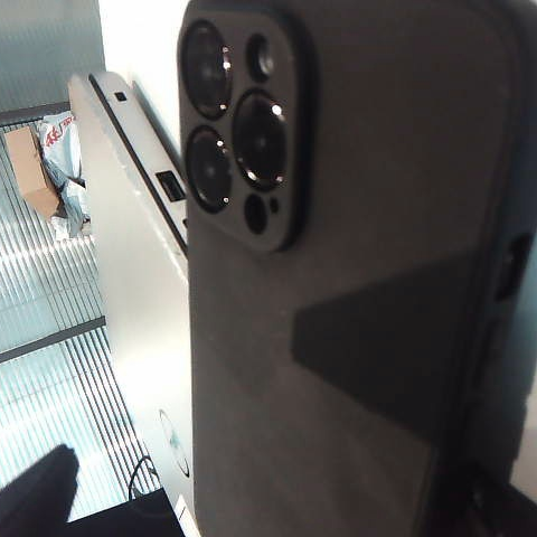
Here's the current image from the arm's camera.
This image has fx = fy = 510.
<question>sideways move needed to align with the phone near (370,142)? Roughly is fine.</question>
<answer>17 millimetres to the right</answer>
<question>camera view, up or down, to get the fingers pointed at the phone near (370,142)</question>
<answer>up</answer>
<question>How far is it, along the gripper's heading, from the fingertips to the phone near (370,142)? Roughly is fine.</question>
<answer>9 millimetres</answer>
